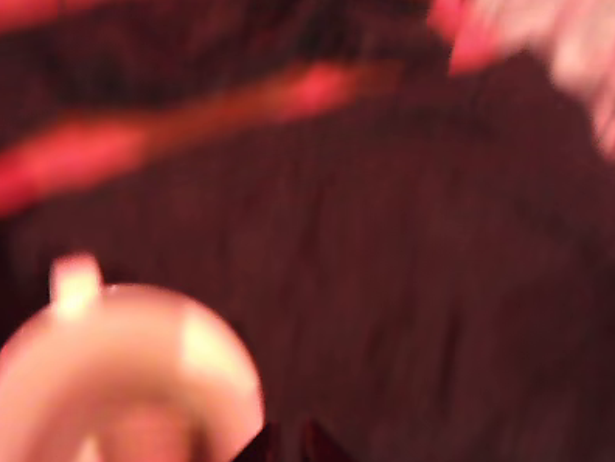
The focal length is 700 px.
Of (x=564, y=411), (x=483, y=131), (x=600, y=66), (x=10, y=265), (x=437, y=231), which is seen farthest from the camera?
(x=600, y=66)

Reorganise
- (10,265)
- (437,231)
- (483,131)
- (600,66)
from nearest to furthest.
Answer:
(10,265)
(437,231)
(483,131)
(600,66)

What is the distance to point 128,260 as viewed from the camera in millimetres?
309

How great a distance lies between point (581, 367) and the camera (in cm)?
34.1

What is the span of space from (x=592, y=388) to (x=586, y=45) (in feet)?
1.186

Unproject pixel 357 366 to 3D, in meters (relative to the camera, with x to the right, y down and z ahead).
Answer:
(0.023, 0.060, 0.310)

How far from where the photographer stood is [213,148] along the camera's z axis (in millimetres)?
355

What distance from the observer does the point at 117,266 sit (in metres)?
0.306

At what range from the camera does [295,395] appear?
0.295m

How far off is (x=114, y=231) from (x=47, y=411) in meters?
0.113

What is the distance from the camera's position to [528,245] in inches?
14.83

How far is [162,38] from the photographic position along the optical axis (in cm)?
36.7

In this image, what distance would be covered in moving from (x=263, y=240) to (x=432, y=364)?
97 millimetres

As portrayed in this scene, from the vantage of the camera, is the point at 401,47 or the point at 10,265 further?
the point at 401,47

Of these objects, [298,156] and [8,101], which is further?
[298,156]

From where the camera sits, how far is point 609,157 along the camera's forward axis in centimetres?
42.7

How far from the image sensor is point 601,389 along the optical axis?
1.106 ft

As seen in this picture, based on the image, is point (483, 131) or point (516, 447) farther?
point (483, 131)

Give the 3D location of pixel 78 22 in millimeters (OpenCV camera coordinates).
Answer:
(-122, -110, 377)

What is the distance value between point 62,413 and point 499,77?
323 mm

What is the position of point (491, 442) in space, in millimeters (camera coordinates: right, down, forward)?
(80, 92, 306)

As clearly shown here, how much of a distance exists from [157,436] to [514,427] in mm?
166

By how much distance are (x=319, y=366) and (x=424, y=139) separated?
0.156 metres
